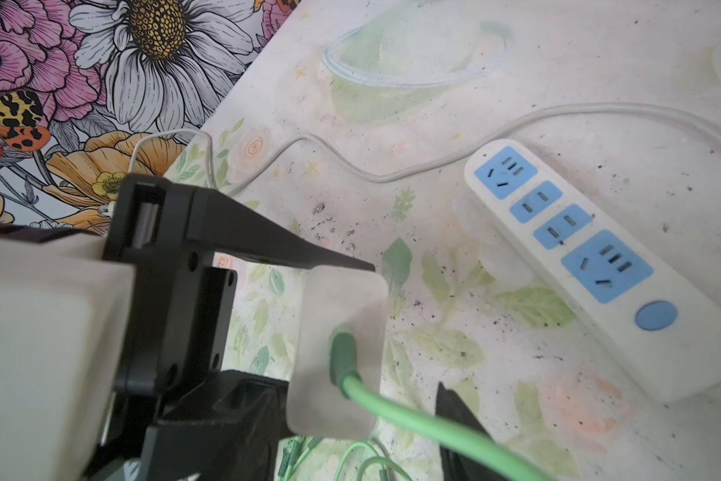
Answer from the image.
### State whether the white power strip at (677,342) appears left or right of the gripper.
right

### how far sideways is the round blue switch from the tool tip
right 0.174 m

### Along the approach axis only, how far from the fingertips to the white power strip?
0.061 m

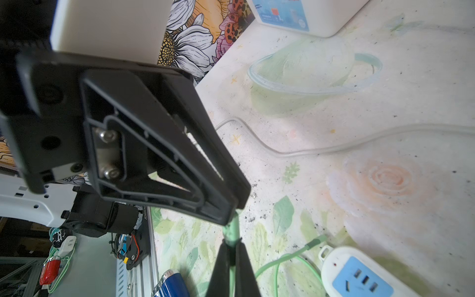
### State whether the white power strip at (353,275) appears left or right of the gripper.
right

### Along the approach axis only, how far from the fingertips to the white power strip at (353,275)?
0.031 m

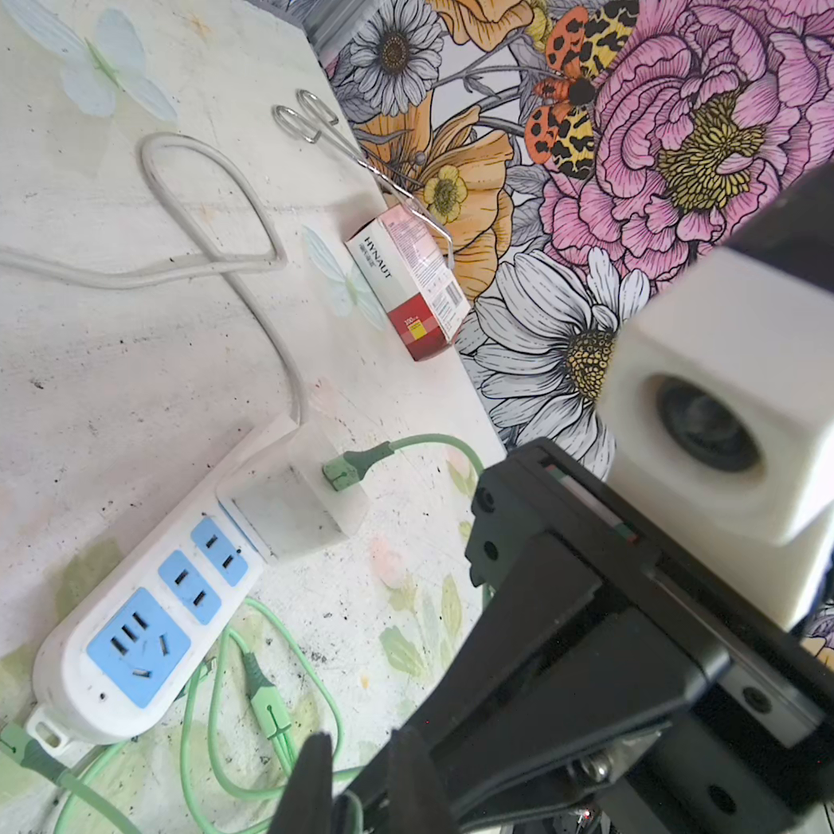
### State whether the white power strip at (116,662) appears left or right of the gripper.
left

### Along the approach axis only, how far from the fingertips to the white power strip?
0.096 m

